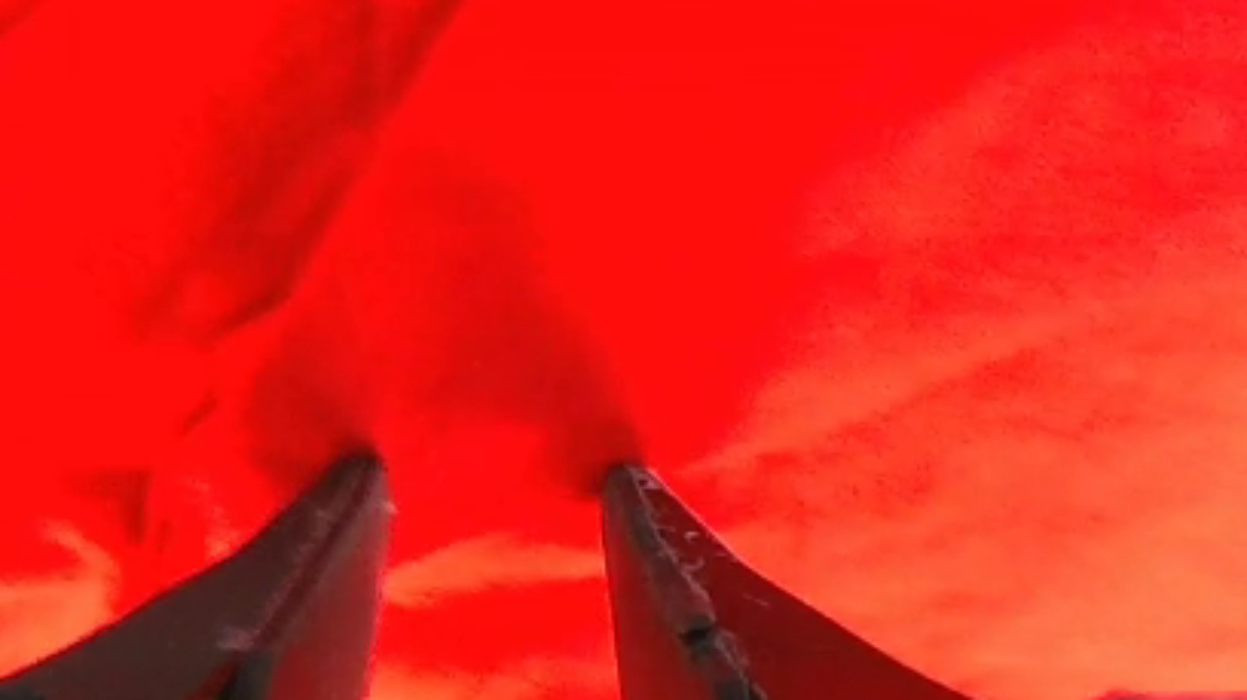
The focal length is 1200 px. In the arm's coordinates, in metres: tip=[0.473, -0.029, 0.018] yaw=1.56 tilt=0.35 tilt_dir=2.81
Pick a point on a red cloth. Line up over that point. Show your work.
Red cloth: pixel (854, 56)
Spot straight below the gripper: (487, 489)
Gap right in the picture ≈ 0.035 m
Gap up in the picture ≈ 0.056 m
Picture right, in the arm's axes = (cos(yaw), sin(yaw)) = (cos(1.56), sin(1.56)) = (0.011, 1.000)
Picture up, in the arm's axes = (-sin(yaw), cos(yaw)) = (-1.000, 0.011)
Move = gap right · picture right + gap up · picture up = 0.035 · (0.011, 1.000) + 0.056 · (-1.000, 0.011) = (-0.056, 0.036) m
Goal = tip + move = (0.473, -0.029) + (-0.056, 0.036) = (0.417, 0.007) m
Distance to move = √((-0.056)² + 0.036²) = 0.067 m
Lined up before the move (within 0.02 m)? 0.067 ≥ 0.02, so no
